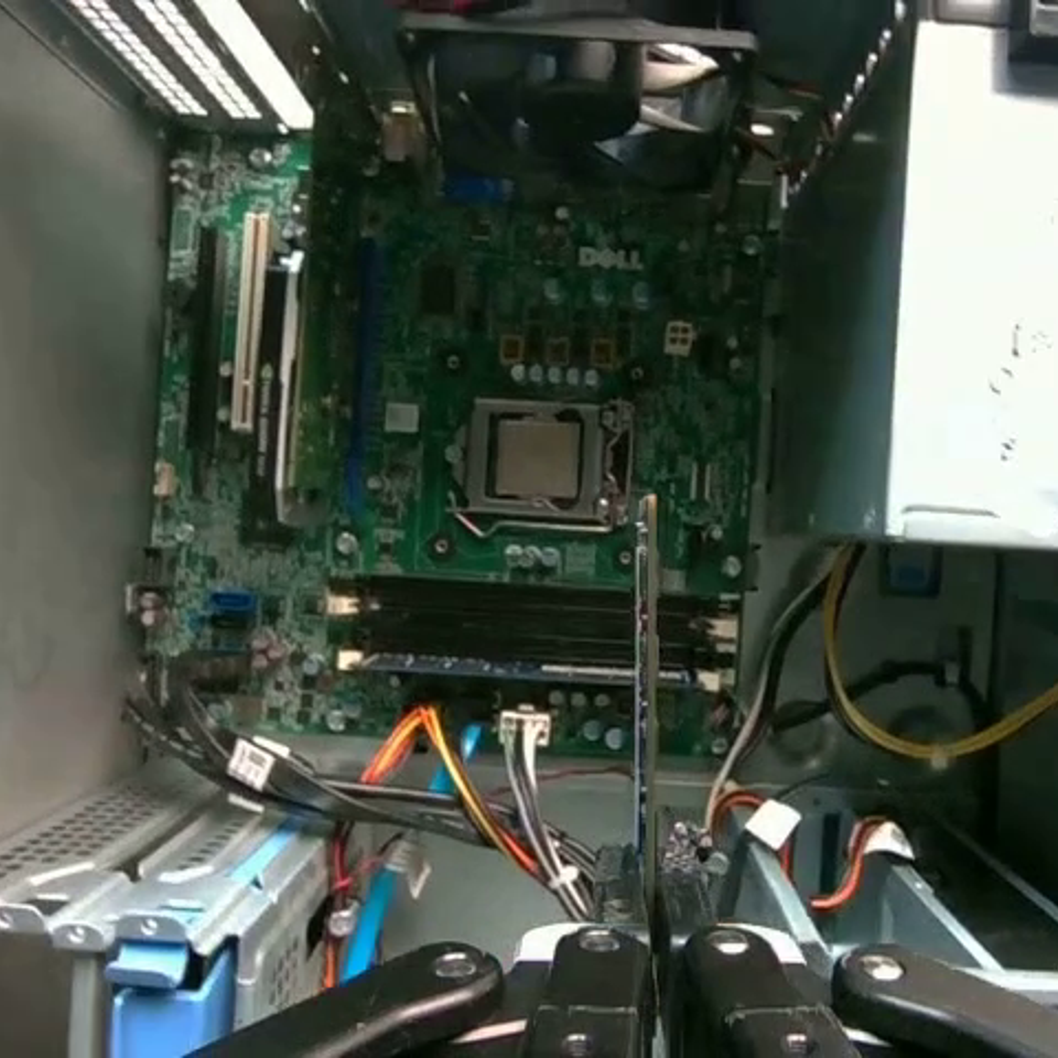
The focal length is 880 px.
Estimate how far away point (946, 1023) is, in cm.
8.8
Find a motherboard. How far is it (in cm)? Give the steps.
Pixel: (430, 384)
Endpoints: (161, 413), (758, 470)
Apparent size = sqrt((758 - 161)^2 + (470 - 413)^2) = 600 px
True size ≈ 24.6 cm
Distance = focal length * true size / apparent size = 880 * 24.6 / 600 = 36.1 cm
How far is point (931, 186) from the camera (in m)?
0.22
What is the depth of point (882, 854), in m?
0.30
